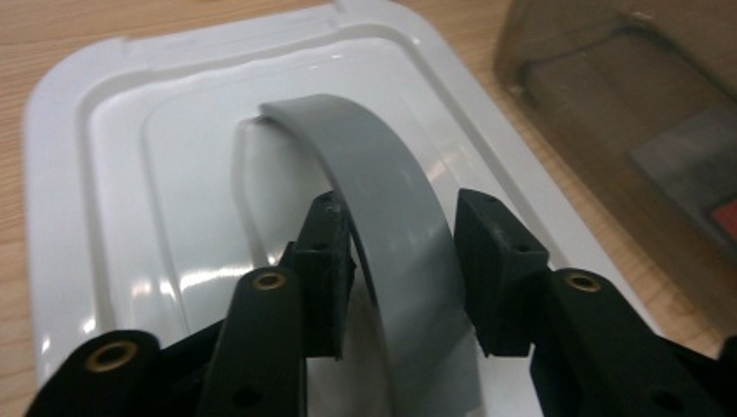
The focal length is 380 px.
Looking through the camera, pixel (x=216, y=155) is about one hundred forty-seven millimetres away.
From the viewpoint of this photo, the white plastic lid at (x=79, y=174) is one hundred thirty-seven millimetres away.
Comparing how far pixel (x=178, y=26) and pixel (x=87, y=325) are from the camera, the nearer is pixel (x=87, y=325).
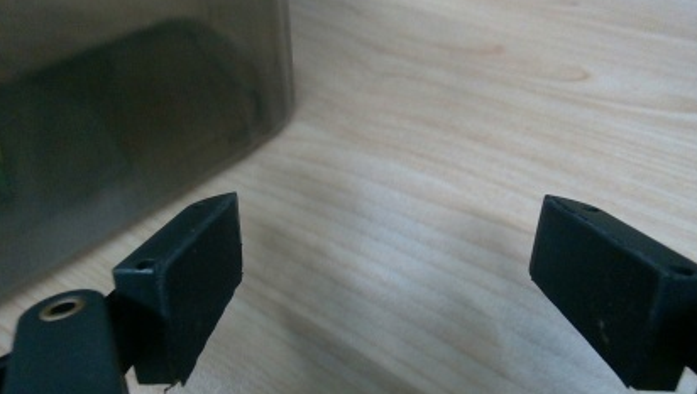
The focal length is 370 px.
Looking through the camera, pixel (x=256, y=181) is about one hundred forty-six millimetres away.
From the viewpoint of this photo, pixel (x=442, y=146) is one hundred fifty-three millimetres away.
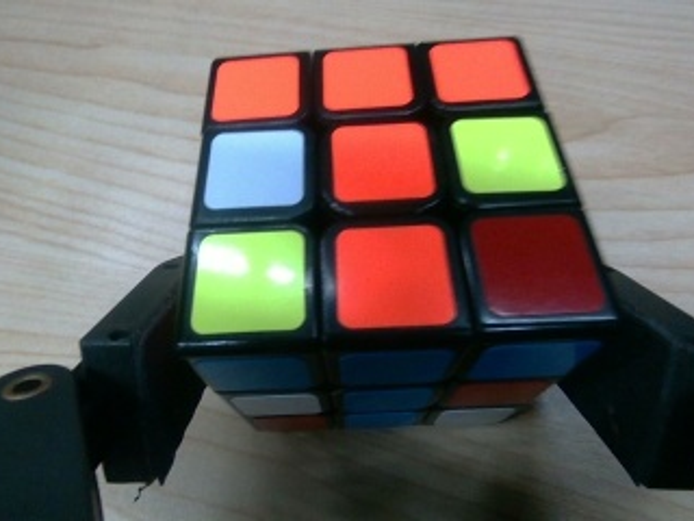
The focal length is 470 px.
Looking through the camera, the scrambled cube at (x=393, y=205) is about fifty-nine millimetres away.
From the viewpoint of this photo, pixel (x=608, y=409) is seventy-four millimetres away.
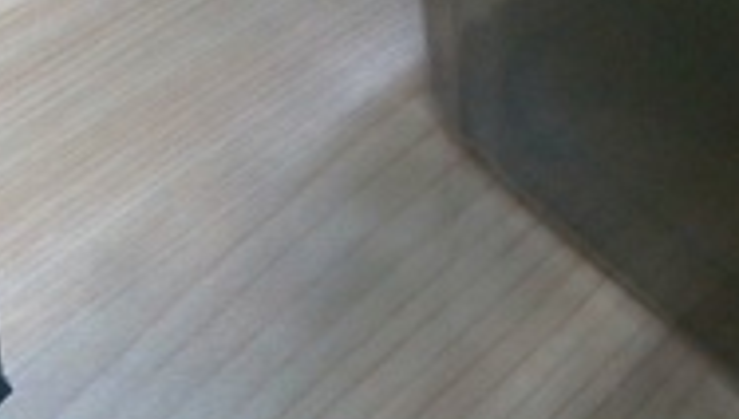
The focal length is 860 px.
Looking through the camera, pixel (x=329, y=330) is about one hundred fifty-nine millimetres away.
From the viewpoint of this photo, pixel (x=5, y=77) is one hundred eighty-eight millimetres away.
